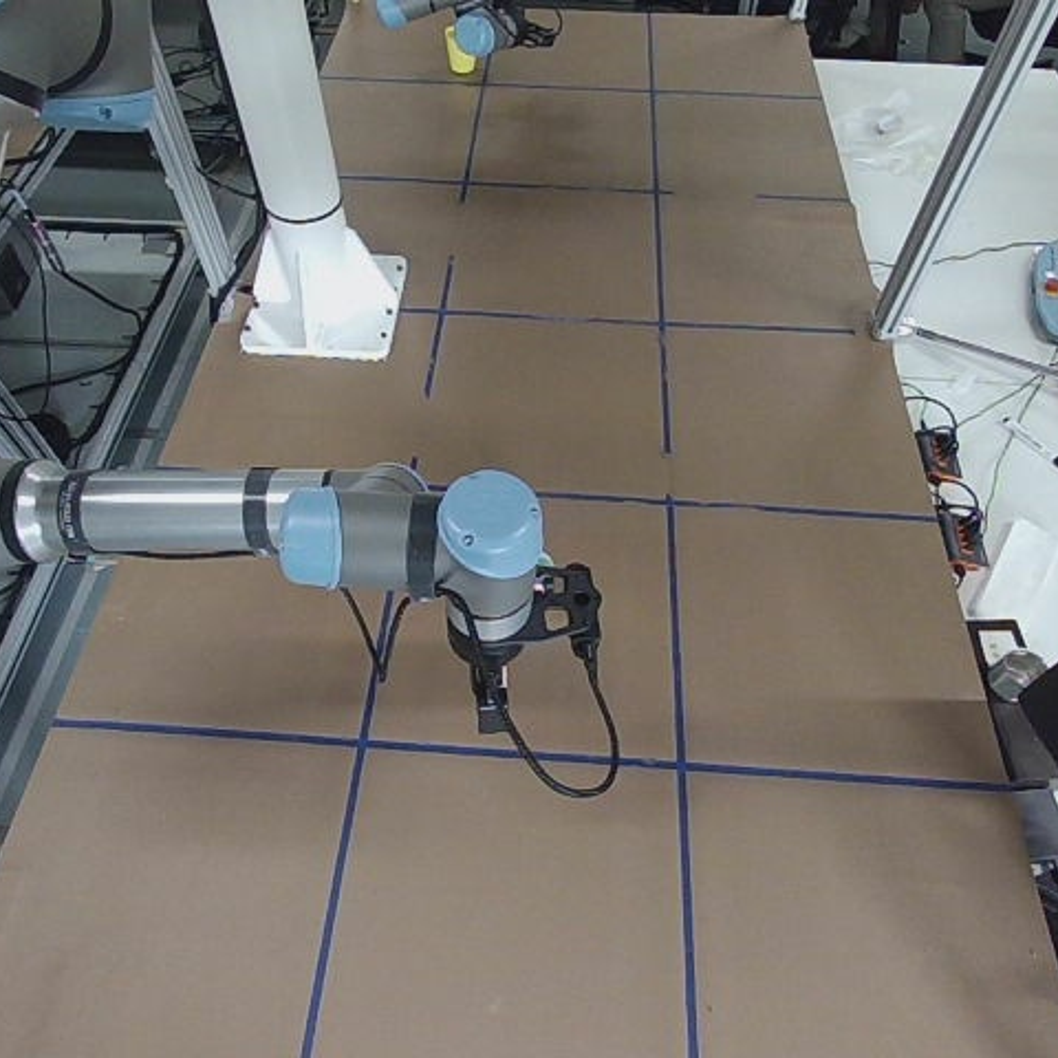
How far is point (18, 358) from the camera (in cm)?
243.7
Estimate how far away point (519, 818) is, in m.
0.97
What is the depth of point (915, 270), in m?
1.29
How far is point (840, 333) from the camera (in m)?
1.45
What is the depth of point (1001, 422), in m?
1.47
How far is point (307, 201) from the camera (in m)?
1.24
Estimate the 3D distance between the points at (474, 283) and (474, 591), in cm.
104.9
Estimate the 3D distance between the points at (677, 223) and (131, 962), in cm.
151.3
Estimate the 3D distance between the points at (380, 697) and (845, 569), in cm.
68.0
